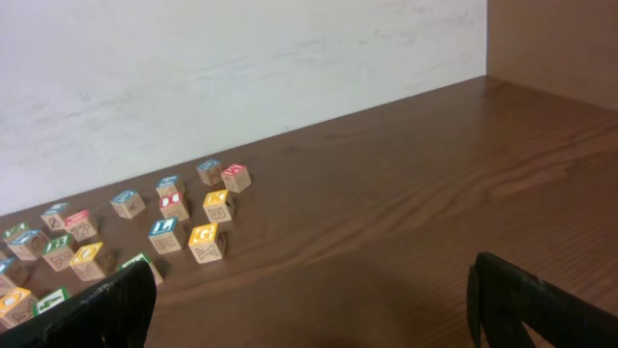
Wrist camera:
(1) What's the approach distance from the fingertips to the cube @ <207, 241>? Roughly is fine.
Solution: approximately 0.21m
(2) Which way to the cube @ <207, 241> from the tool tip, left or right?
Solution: left
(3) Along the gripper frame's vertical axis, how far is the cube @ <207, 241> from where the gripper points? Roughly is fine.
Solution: 0.14m down
